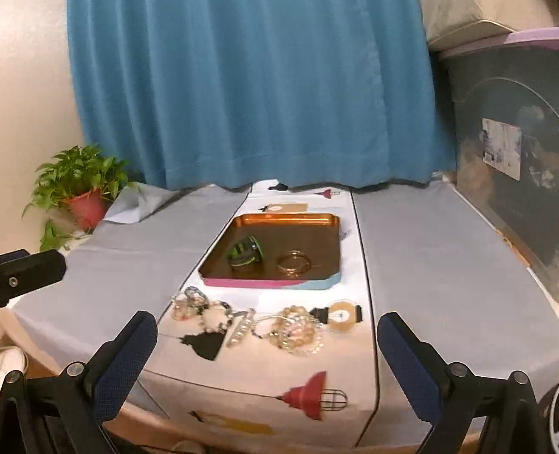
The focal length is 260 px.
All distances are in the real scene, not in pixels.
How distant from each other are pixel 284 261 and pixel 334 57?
54.1 cm

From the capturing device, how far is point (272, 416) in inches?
9.80

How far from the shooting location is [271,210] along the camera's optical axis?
2.290 ft

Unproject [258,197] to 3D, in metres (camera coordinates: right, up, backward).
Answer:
(-0.063, 0.090, -0.802)

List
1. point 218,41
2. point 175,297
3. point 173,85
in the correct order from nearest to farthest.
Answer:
point 175,297 → point 218,41 → point 173,85

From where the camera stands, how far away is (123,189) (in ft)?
2.418

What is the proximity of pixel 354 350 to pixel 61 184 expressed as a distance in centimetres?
91.9

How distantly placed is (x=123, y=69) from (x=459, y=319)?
1094 millimetres

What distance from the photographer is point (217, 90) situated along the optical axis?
69.2 cm

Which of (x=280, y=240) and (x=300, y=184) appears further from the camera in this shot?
(x=300, y=184)

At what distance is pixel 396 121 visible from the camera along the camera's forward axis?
2.127ft

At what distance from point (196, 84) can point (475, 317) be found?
921 millimetres

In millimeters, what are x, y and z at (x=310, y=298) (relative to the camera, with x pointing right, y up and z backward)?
(47, -107, -383)

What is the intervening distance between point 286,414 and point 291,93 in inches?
28.00

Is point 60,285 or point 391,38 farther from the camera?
point 391,38

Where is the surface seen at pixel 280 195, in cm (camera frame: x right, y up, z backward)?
(0.2, 9.6, -79.6)

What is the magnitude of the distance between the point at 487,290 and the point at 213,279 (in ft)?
1.533

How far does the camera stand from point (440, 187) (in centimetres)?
70.9

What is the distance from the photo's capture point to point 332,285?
0.403 m

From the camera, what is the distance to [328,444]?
272 mm

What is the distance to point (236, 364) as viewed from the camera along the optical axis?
0.288 meters

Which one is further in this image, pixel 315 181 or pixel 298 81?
pixel 315 181

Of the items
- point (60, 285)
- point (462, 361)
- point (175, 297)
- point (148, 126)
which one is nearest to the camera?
point (462, 361)
